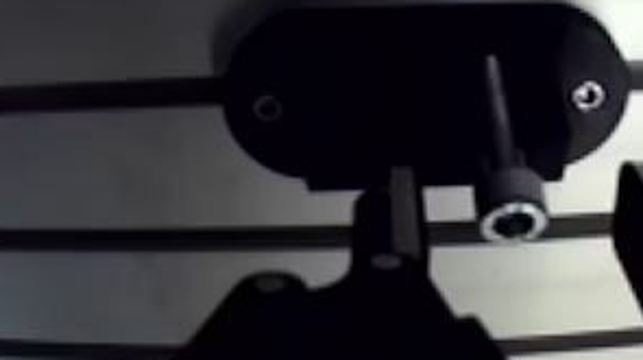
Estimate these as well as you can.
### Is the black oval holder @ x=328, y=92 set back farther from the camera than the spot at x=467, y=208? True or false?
False.

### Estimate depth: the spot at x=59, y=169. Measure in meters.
0.238 m.

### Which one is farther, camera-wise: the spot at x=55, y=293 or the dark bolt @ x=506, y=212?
The spot at x=55, y=293.

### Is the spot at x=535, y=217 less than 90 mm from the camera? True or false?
False.

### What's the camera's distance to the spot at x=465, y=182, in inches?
8.3 in.

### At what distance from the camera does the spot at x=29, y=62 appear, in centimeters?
21.8 cm.

